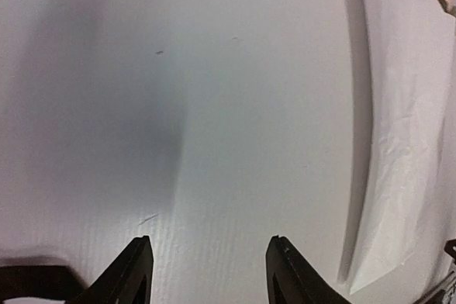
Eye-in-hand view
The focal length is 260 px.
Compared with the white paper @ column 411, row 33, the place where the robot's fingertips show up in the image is lower.
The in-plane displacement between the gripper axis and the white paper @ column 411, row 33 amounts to 8.1 inches to the right and 2.8 inches up.
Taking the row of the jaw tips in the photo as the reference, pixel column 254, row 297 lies below it.
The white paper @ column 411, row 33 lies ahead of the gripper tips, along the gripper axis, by 6.6 inches.
